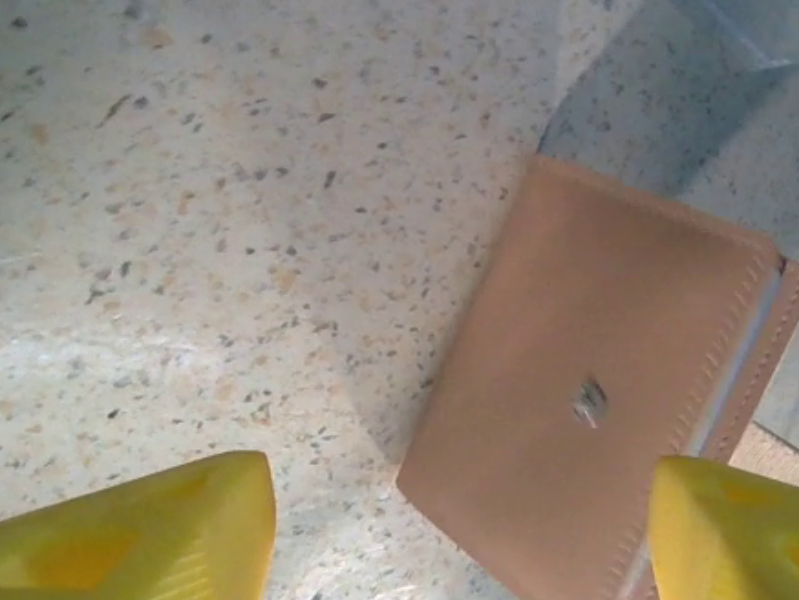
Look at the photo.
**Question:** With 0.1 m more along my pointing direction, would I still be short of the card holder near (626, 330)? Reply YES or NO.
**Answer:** NO

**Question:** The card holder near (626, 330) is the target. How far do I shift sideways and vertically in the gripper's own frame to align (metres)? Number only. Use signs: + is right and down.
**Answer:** [+0.041, +0.030]

